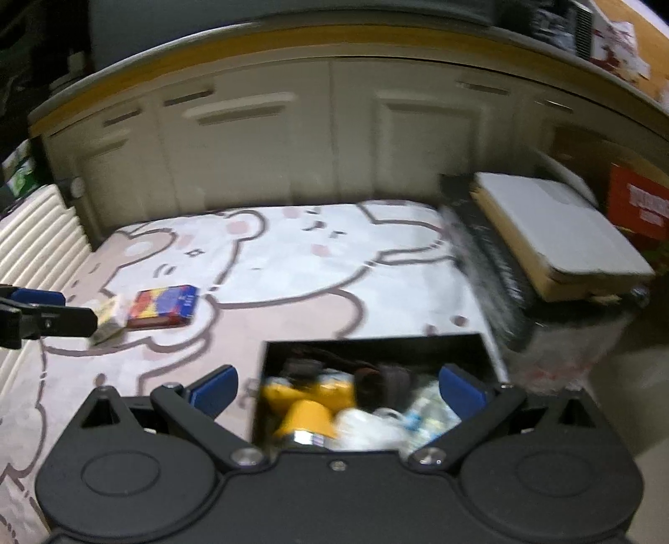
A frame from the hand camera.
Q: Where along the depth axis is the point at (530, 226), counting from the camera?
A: 12.1 inches
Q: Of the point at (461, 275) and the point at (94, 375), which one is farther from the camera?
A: the point at (461, 275)
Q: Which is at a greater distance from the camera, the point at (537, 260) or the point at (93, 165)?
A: the point at (93, 165)
